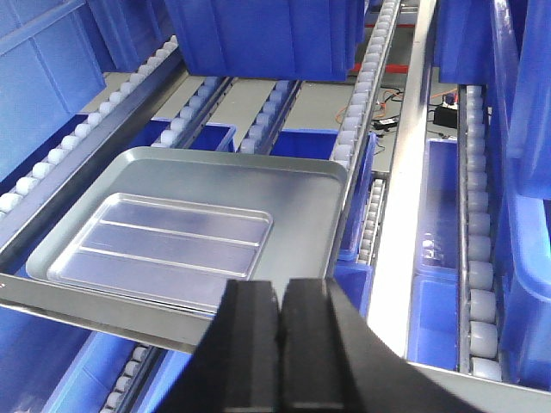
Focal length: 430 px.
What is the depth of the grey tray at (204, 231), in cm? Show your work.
Actual span ≈ 32.3 cm
Edges: (62, 219), (333, 242)
Span in pixels = √((333 − 62)² + (242 − 219)²) = 272 px
Distance = focal length × actual span ÷ span in pixels = 430 × 32.3 ÷ 272 = 51.1 cm
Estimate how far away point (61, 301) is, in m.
0.43
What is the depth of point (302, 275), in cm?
41.7
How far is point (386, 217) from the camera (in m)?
0.48
